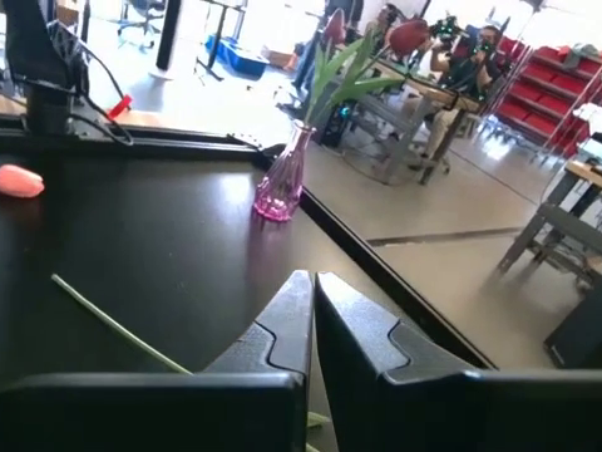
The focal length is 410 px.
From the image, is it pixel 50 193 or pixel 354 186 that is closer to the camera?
pixel 50 193

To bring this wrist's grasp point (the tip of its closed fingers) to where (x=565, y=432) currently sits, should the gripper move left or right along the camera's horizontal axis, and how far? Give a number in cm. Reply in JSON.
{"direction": "right", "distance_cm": 1.8}

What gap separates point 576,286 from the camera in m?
3.023

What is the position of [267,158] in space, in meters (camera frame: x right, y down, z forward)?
(-0.064, -0.128, 0.776)

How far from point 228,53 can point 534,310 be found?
11.960 ft

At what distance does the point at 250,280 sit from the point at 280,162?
0.206 m

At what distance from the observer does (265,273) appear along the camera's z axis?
50.1 centimetres

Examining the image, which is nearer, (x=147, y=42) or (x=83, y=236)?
(x=83, y=236)

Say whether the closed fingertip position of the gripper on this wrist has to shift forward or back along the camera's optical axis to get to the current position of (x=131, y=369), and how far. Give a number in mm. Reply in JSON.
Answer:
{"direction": "forward", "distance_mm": 215}

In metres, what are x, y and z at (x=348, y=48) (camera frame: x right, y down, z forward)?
(0.060, -0.230, 0.530)

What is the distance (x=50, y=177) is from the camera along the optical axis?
0.503 metres

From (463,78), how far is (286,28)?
2116 millimetres

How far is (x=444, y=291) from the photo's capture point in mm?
2315

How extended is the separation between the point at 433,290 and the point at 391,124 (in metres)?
1.706

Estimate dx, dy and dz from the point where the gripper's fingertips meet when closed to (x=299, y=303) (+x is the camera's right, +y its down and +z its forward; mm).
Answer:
(-6, -2, -26)

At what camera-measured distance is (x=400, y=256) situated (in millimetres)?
2477

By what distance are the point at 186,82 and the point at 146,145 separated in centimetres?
328.5

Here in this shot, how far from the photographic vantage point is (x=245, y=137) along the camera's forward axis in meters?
0.805

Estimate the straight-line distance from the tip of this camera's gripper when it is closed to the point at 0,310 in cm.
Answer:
33.6

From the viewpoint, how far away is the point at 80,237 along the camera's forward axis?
0.432 meters

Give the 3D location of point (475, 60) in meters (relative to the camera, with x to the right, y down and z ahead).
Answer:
(1.450, -1.371, 3.431)

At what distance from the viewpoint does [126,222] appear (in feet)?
1.581

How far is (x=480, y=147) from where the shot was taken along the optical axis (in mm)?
5520

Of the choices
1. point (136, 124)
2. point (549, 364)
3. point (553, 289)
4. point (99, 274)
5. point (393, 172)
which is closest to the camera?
point (99, 274)

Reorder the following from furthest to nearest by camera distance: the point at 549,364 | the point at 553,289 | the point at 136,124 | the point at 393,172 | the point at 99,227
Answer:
the point at 393,172, the point at 553,289, the point at 549,364, the point at 136,124, the point at 99,227

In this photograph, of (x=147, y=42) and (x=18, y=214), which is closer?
(x=18, y=214)

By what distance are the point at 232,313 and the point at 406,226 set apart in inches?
102.56
